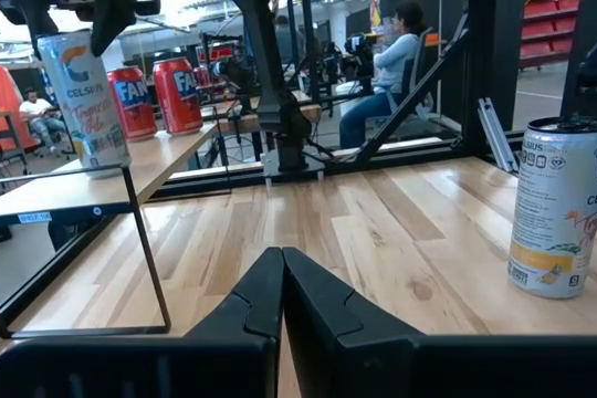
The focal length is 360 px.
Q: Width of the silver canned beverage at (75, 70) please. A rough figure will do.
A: About 2 inches
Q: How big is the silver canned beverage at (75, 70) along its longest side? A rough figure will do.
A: About 6 inches
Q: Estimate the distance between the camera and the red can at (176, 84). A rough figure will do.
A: About 23 inches
